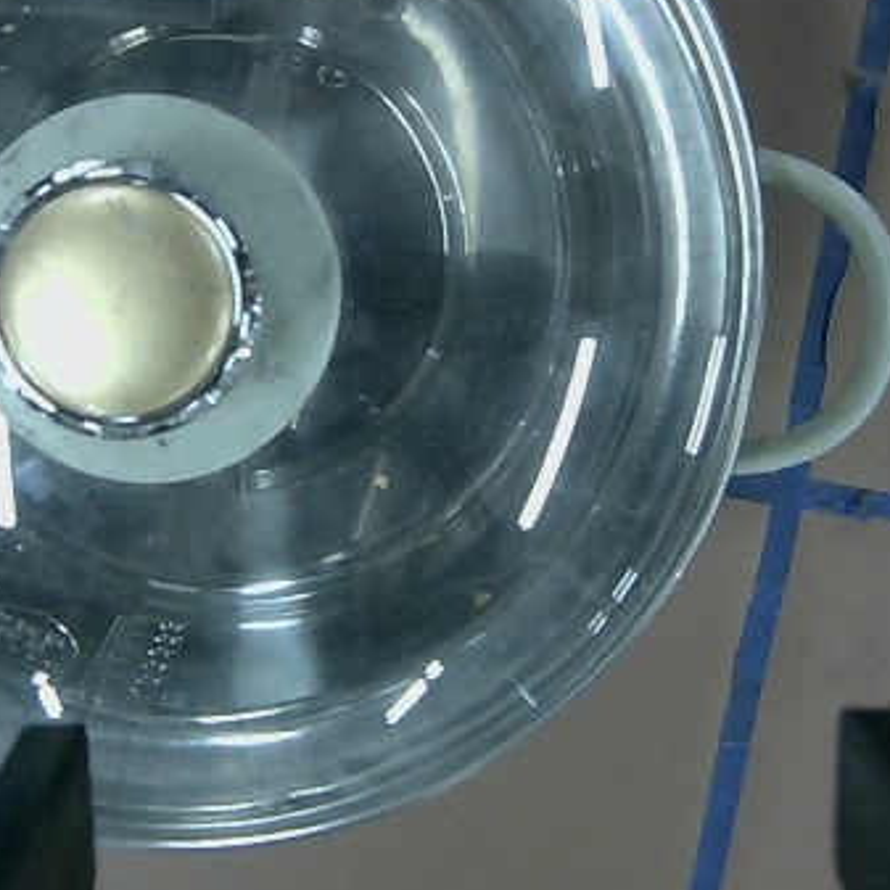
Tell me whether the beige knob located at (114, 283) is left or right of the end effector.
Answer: left
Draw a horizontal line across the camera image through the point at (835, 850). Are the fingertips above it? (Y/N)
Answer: Y
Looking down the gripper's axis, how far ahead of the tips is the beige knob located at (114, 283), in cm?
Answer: 3.6 cm
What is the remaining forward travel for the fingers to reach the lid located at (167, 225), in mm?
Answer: 38 mm
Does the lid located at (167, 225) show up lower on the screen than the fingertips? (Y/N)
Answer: N
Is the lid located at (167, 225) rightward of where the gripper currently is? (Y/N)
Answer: N
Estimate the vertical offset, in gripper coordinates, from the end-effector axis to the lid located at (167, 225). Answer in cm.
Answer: 6.7 cm up
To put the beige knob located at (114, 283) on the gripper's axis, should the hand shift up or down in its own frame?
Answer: up
